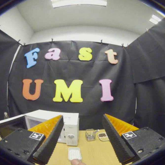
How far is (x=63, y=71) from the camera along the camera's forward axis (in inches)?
37.53

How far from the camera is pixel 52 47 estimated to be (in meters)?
1.01

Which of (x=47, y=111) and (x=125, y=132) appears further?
(x=47, y=111)

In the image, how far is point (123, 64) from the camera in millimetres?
1021

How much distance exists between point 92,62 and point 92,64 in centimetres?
2.9

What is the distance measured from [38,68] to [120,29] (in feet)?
8.46

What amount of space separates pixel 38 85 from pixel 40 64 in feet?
1.06

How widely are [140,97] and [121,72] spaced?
0.47m

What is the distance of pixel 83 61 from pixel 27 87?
833 millimetres

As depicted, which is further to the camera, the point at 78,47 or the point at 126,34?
the point at 126,34

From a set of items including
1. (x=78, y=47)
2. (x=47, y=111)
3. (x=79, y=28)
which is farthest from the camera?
(x=79, y=28)

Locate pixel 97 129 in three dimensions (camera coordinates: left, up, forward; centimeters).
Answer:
(-19.1, -63.7, 79.1)

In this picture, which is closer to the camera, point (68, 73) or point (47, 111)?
point (47, 111)

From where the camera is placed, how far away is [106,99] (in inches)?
35.28

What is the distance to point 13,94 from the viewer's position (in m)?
0.74

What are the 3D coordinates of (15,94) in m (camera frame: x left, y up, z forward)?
(0.871, -0.169, 0.757)

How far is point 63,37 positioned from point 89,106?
1717mm

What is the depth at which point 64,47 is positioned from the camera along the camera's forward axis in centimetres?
104.4

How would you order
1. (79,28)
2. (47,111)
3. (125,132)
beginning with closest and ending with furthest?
(125,132) → (47,111) → (79,28)

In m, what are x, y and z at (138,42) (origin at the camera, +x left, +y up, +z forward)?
(-0.854, 0.685, 0.822)

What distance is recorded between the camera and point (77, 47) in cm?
106.3

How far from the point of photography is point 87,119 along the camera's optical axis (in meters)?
0.82

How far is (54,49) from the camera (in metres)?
1.01
